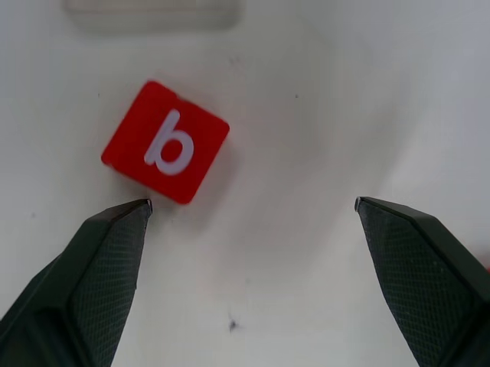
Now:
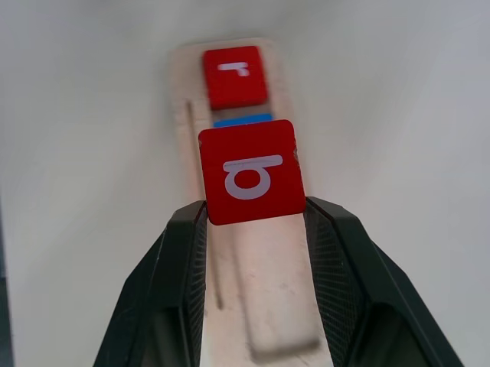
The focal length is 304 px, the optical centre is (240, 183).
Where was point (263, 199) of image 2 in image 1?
moved
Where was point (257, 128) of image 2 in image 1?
moved
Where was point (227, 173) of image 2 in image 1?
moved
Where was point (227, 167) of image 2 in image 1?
moved
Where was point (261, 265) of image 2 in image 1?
out of view
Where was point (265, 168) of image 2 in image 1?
moved
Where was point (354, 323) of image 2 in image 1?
on the gripper
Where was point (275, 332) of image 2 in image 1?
out of view
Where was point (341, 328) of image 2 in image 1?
on the gripper
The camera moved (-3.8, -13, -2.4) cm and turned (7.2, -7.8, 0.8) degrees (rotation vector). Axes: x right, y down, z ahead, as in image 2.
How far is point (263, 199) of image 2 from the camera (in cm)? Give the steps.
Same point in image 1: it moved, so can't triangulate
Estimated depth ~ 9.8 cm
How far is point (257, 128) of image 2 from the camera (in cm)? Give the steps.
Same point in image 1: it moved, so can't triangulate
Estimated depth ~ 10.2 cm
